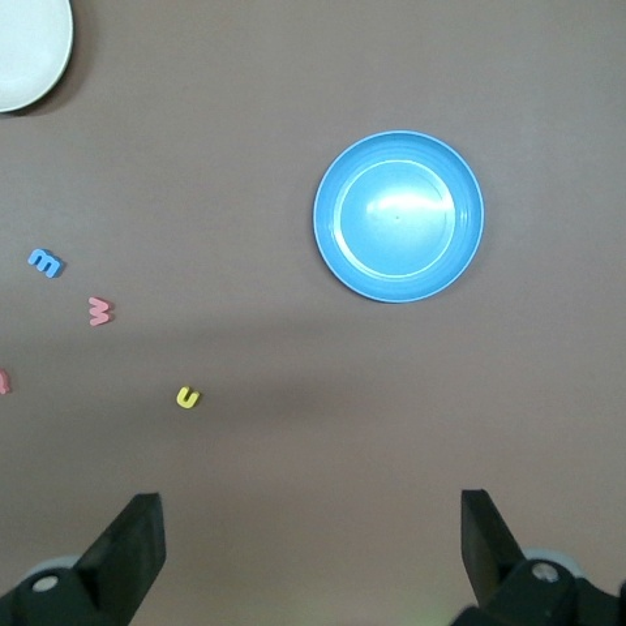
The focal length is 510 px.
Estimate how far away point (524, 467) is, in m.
0.65
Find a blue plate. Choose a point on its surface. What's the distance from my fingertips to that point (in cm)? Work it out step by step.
Where the fingertips would meet: at (313, 498), depth: about 16.4 cm
Blue plate: at (398, 201), depth: about 59.9 cm
Ahead = object depth - fingertip depth = 59.9 - 16.4 = 43.5 cm
Right of the fingertips: about 7.2 cm
Down from the fingertips: about -19.5 cm
Straight-line distance = sqrt(ahead^2 + right^2 + down^2) = sqrt(43.5^2 + 7.2^2 + (-19.5)^2) = 48.2 cm
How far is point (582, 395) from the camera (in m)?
0.63
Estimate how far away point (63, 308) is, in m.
0.64
